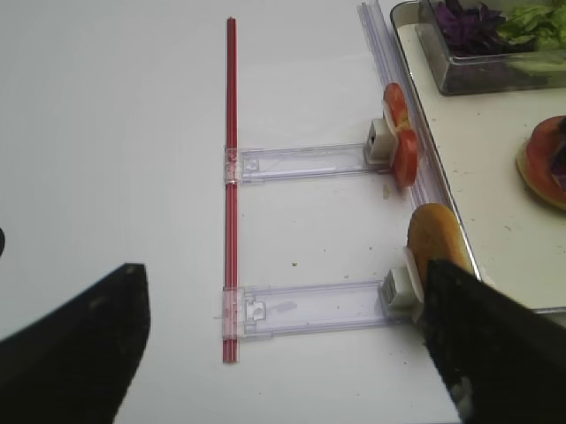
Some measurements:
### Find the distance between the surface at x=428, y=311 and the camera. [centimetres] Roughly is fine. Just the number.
12

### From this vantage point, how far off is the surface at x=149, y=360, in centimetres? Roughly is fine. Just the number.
31

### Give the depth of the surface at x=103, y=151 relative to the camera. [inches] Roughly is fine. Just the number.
17

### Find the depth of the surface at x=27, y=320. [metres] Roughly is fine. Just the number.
0.33

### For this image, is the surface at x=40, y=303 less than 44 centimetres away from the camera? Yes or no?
Yes.

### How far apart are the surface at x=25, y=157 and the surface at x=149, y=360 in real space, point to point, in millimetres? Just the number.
241

